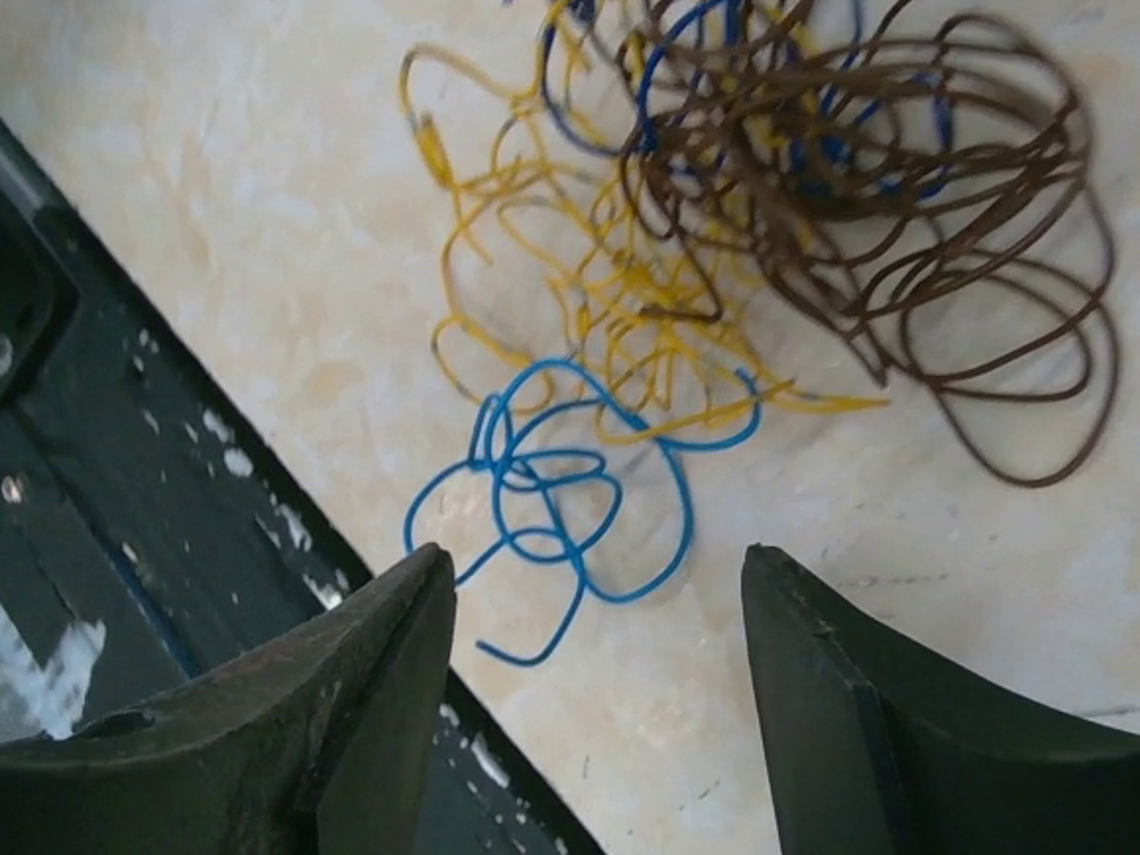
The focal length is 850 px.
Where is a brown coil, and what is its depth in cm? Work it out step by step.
Pixel: (885, 219)
Edge pixels: (647, 225), (1107, 225)
Apparent size = 1107 - 647 = 460 px
Actual size ~ 9.9 cm
Depth = focal length * actual size / apparent size = 850 * 9.9 / 460 = 18.3 cm
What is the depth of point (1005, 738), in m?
0.066
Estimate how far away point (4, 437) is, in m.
0.311
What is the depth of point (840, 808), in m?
0.087
